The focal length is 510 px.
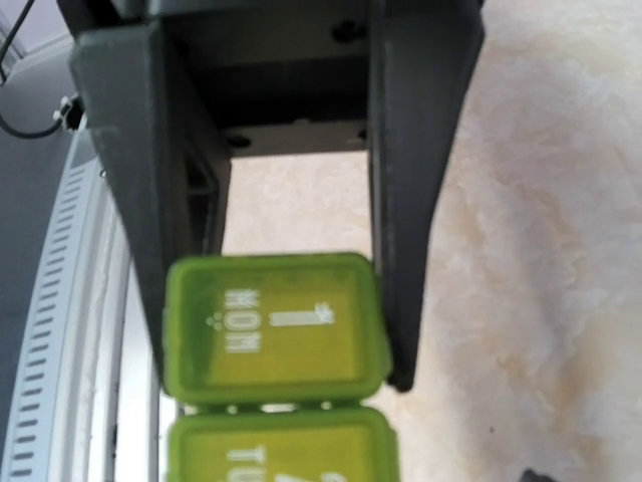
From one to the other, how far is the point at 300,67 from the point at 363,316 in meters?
0.06

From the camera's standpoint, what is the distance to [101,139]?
97mm

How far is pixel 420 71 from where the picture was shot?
0.306ft

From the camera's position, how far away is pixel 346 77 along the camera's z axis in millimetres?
126

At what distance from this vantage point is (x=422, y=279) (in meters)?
0.10

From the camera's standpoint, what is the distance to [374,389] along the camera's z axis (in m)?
0.09

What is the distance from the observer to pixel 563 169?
1.002ft

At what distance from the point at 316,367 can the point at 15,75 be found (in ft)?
2.33

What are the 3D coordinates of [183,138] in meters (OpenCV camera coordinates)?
(-0.029, -0.022, 0.108)

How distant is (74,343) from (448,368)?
242 mm

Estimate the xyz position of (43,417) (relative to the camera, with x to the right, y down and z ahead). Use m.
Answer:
(-0.175, 0.113, 0.296)

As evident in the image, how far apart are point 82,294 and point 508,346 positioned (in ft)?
0.93

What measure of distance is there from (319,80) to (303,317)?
0.212 feet

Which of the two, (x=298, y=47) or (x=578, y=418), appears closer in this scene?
(x=298, y=47)

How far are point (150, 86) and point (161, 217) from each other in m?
0.03

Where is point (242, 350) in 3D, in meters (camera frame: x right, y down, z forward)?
(-0.013, 0.019, 0.089)

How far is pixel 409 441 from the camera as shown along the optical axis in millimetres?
238

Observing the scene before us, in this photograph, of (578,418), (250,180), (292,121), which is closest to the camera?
(292,121)

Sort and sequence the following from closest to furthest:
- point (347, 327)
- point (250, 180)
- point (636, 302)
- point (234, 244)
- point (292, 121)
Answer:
1. point (347, 327)
2. point (292, 121)
3. point (636, 302)
4. point (234, 244)
5. point (250, 180)

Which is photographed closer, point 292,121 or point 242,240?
point 292,121

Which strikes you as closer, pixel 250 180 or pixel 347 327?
pixel 347 327

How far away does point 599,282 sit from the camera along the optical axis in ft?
0.84

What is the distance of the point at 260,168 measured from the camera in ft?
1.24
